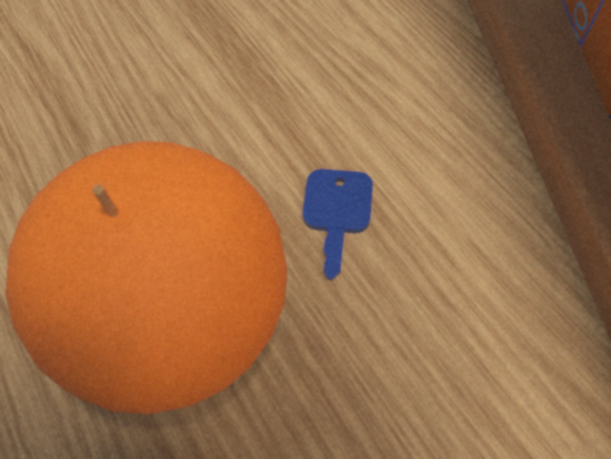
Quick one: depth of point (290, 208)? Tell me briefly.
It's about 21.2 cm away.

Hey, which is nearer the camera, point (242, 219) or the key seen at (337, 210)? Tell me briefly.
Point (242, 219) is closer.

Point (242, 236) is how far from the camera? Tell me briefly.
It's 14.0 cm away.

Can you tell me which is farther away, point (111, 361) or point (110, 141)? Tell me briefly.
Probably point (110, 141).

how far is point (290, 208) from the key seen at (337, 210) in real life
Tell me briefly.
They're about 1.8 cm apart.

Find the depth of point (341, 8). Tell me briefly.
Roughly 26.4 cm.

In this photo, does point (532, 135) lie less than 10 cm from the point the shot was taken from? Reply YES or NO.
NO

